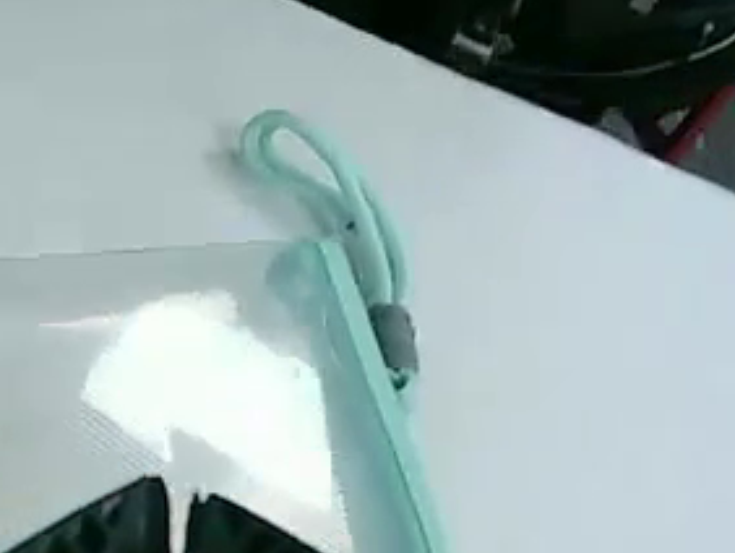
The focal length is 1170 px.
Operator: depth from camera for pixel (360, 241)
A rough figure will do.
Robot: Around 411 mm.
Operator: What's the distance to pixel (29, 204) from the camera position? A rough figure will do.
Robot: Around 361 mm.
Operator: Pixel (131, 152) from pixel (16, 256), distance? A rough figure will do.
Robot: Around 63 mm.
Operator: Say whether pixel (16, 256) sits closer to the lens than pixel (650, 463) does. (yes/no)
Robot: Yes.
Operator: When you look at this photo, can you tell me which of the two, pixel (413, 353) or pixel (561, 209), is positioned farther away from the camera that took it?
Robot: Pixel (561, 209).
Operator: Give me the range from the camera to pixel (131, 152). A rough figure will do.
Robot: Around 392 mm.
